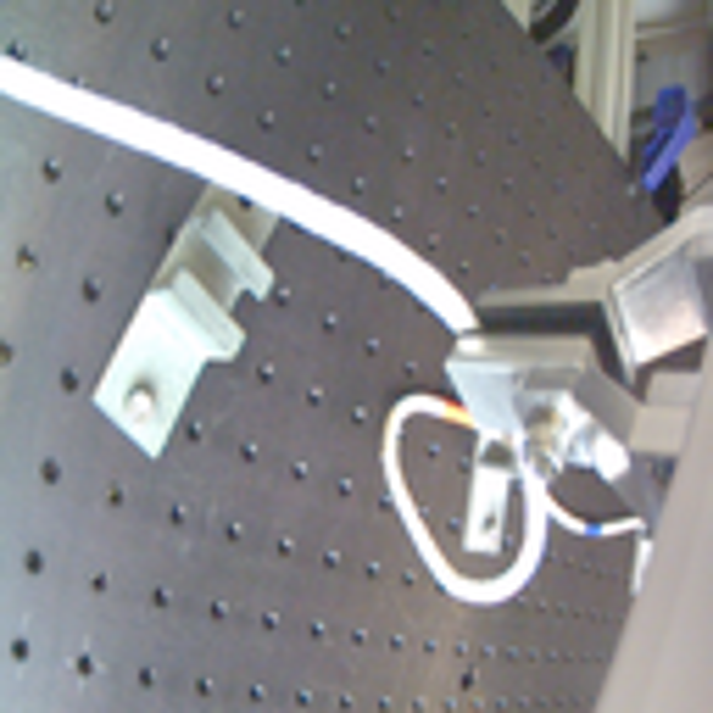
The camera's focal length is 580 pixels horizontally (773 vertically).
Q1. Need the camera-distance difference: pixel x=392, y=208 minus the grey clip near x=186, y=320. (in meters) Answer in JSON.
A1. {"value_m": 0.082}

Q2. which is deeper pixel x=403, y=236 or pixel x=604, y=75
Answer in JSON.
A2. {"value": "pixel x=604, y=75"}

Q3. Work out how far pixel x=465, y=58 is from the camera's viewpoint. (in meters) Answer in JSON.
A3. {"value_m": 0.307}

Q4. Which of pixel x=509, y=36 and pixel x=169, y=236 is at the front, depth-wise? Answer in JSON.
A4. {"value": "pixel x=169, y=236"}

